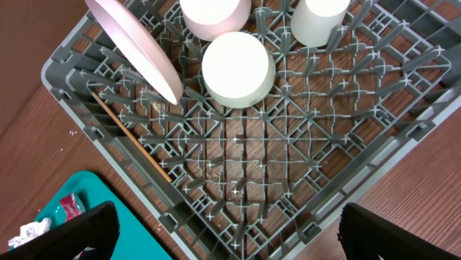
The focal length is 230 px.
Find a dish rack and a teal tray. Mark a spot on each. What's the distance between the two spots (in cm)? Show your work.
Dish rack: pixel (268, 163), depth: about 41.3 cm
Teal tray: pixel (137, 246), depth: about 45.6 cm
Offset across the image: about 30.2 cm
Depth offset = 45.6 - 41.3 = 4.3 cm
Total distance = sqrt(offset across the image^2 + depth offset^2) = sqrt(30.2^2 + 4.3^2) = 30.5 cm
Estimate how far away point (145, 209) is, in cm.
45.8
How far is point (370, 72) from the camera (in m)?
0.38
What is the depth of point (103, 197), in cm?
47.4
